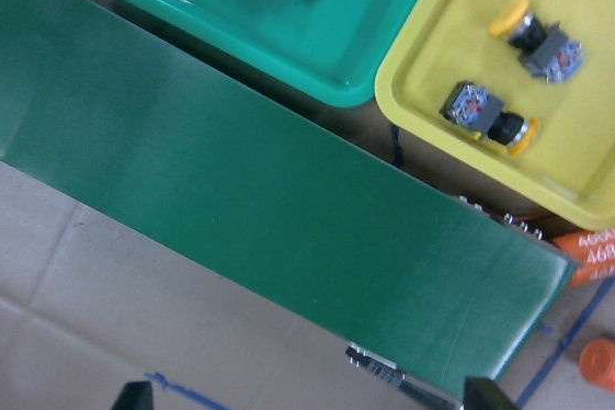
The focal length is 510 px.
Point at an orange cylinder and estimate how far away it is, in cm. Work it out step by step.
Position in the image: (598, 359)
Endpoints: (597, 339), (597, 385)
Size in the image = 385 - 339 = 46 px
True size ≈ 4.3 cm
Depth = focal length · true size / size in the image = 510 · 4.3 / 46 = 47.7 cm
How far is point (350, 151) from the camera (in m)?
0.401
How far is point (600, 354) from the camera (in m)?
0.479
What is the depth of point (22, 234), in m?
0.501
